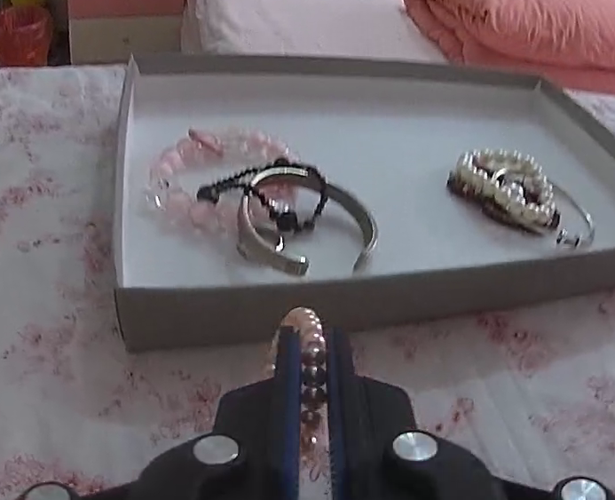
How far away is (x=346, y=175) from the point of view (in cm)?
30.8

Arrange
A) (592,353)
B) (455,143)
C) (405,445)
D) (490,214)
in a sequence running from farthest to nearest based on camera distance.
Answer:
(455,143)
(490,214)
(592,353)
(405,445)

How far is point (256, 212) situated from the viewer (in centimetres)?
26.0

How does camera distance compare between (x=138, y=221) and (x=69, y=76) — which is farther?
(x=69, y=76)

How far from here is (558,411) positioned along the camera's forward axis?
0.668 feet

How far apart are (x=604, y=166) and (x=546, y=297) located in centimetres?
16.0

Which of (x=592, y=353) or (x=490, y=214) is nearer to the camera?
(x=592, y=353)

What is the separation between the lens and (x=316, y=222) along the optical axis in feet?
0.898

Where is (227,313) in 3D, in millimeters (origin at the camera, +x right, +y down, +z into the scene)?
(-29, 23, 196)

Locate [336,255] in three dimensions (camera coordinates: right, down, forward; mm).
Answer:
(14, 3, 258)

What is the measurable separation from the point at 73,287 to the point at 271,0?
4.700 feet

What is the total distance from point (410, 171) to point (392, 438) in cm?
25.4

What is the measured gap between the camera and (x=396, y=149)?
0.336 meters

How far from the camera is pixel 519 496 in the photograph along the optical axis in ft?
0.236

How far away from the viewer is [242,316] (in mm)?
200

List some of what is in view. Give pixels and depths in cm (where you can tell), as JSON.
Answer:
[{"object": "pink pearl bracelet", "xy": [312, 392]}, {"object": "orange quilt", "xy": [538, 29], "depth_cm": 113.1}, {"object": "silver cuff", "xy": [305, 225], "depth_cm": 26.2}, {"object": "grey tray", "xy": [404, 292], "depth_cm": 21.2}]

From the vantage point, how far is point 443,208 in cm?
29.8

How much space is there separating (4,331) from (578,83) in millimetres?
1396
